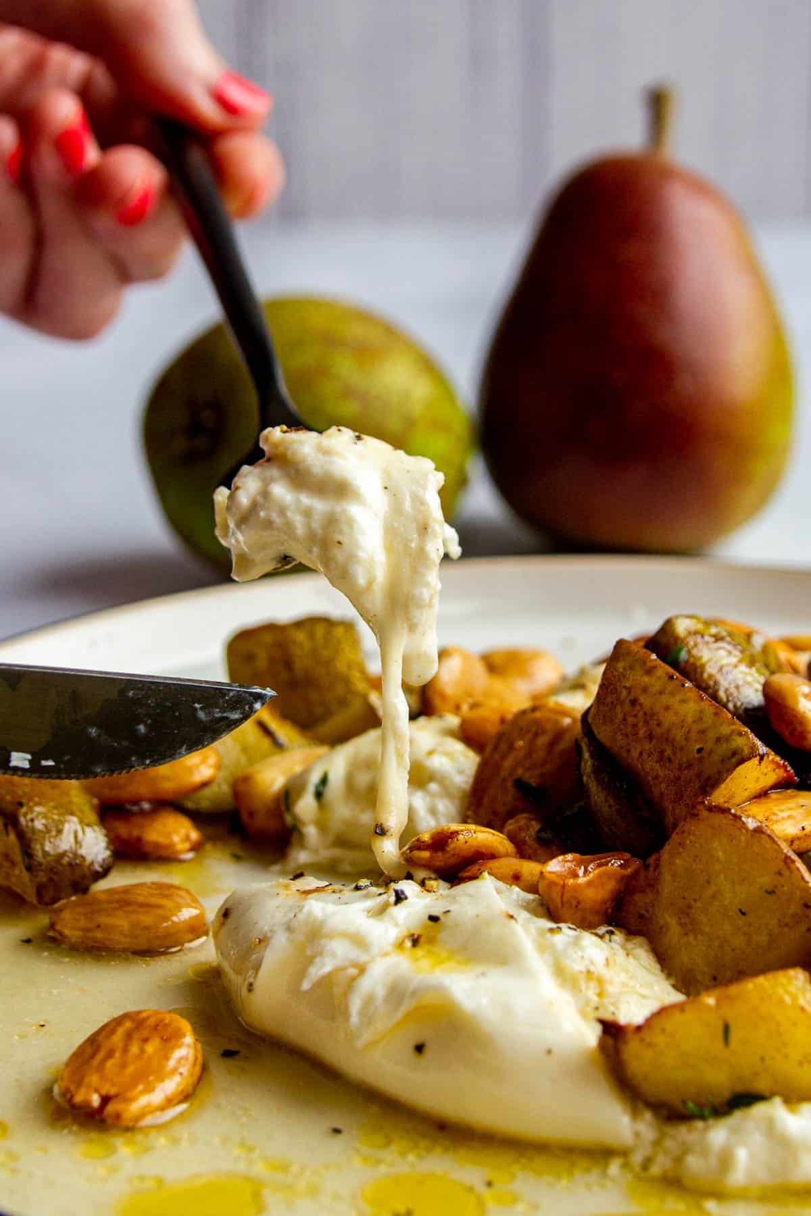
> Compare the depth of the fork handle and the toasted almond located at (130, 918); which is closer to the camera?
The toasted almond.
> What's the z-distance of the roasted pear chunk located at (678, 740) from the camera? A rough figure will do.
34 cm.
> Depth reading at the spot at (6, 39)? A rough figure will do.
52 cm.
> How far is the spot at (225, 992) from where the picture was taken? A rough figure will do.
34 cm.
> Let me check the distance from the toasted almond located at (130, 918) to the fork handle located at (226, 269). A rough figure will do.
13 cm.
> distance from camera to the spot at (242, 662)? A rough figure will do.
42 cm.
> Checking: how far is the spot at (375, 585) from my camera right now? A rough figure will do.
34 cm.
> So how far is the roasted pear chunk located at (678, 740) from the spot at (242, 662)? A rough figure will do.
11 cm.
